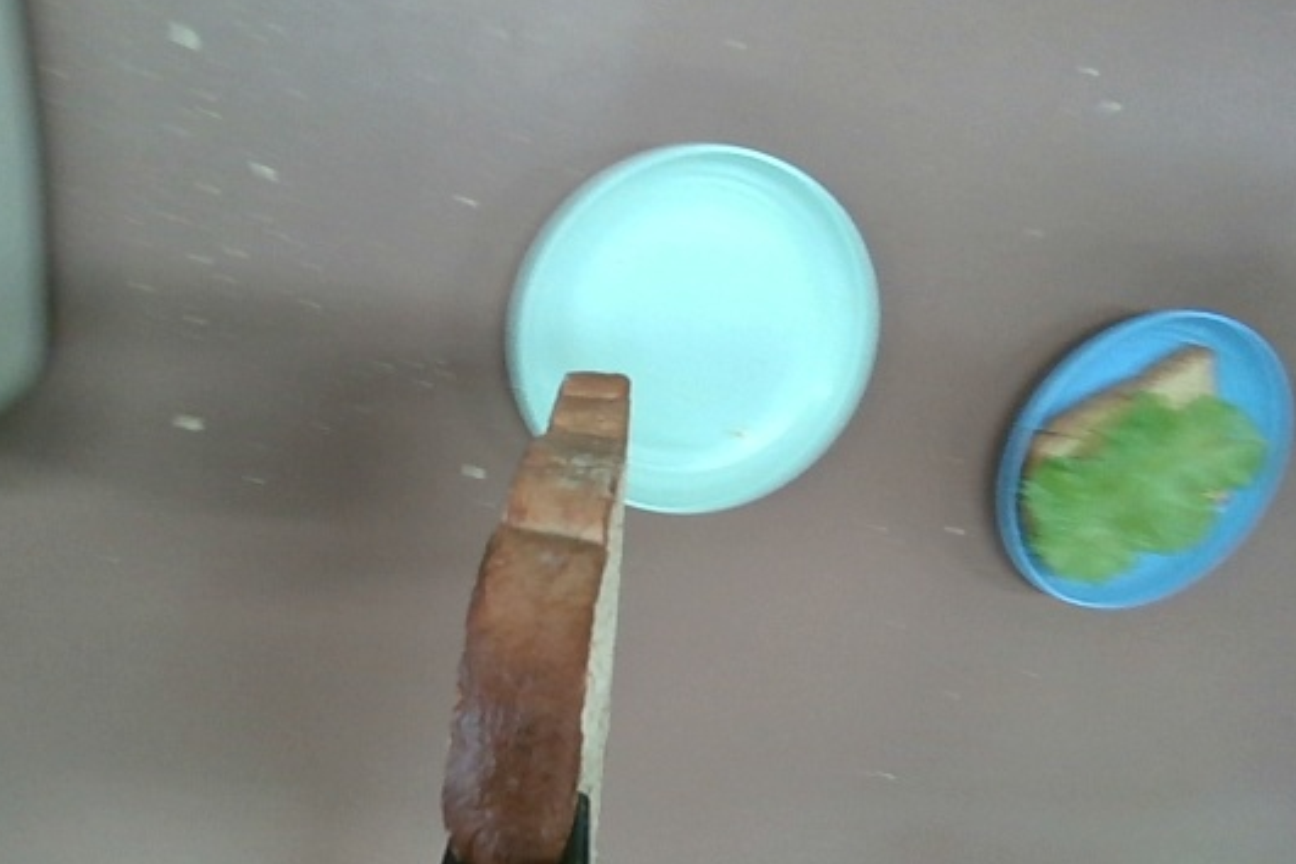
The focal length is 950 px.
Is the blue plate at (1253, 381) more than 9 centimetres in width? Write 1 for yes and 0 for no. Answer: 1
